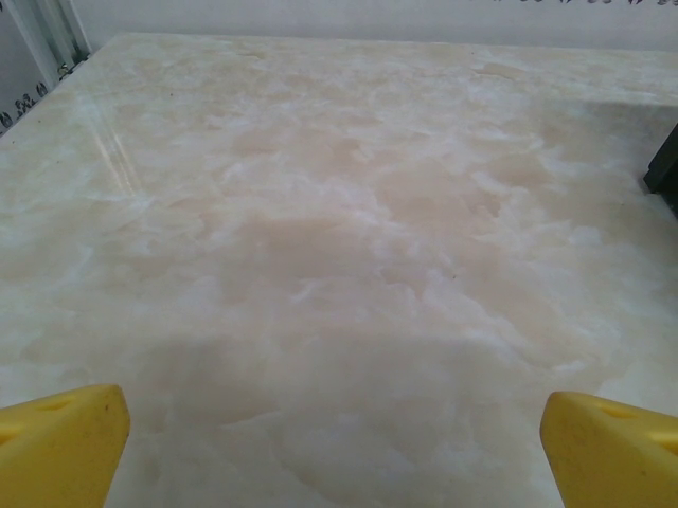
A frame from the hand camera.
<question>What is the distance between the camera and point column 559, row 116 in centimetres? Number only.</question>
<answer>30.5</answer>
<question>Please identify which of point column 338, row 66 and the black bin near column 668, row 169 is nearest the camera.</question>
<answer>black bin near column 668, row 169</answer>
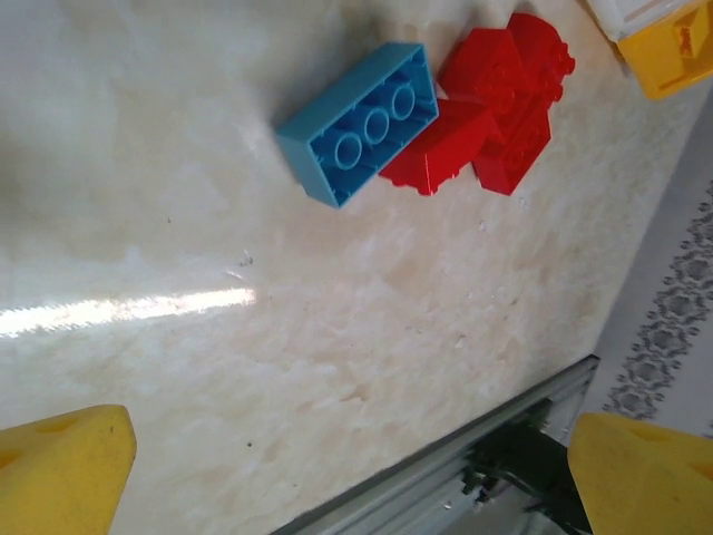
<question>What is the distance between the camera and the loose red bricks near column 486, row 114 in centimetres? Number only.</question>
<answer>19.4</answer>
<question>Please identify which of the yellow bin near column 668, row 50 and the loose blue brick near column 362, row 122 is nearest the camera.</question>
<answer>loose blue brick</answer>
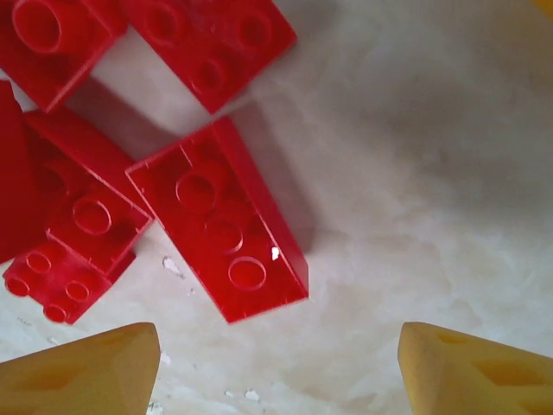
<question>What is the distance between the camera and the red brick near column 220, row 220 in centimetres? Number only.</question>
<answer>10.6</answer>
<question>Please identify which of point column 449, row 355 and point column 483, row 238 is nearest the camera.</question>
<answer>point column 449, row 355</answer>
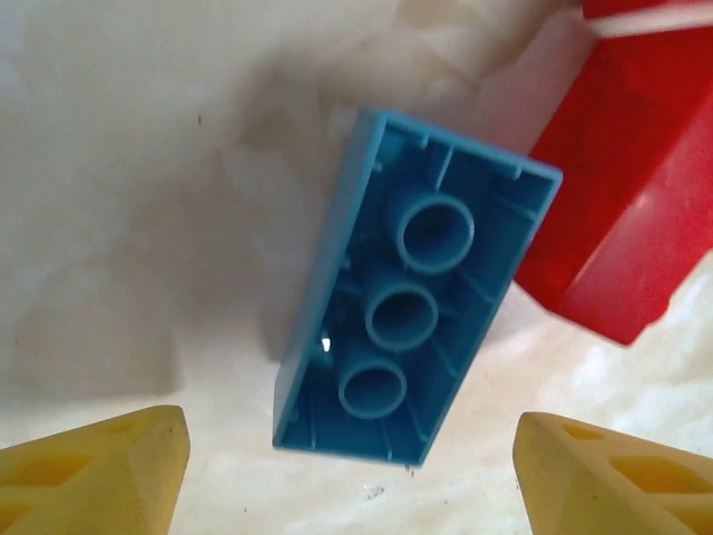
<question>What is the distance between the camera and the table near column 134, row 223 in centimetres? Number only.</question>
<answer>8.6</answer>
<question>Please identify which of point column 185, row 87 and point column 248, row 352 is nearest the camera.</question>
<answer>point column 185, row 87</answer>
